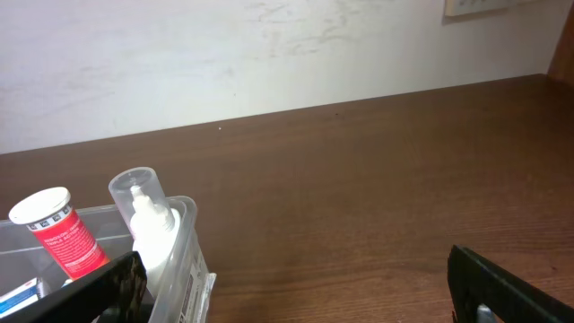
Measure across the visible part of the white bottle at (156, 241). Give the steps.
True span ≈ 2.6 cm
Endpoints: (135, 241), (174, 242)
Span in pixels = sqrt((174 - 135)^2 + (242 - 241)^2) = 39 px
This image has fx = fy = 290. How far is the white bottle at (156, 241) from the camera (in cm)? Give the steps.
Depth = focal length * true span / span in pixels = 290 * 2.6 / 39 = 19.3 cm
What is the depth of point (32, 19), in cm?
50.6
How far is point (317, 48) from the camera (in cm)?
56.4
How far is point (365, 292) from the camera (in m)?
0.260
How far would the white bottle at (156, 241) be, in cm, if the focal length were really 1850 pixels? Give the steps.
Depth = focal length * true span / span in pixels = 1850 * 2.6 / 39 = 123.3 cm
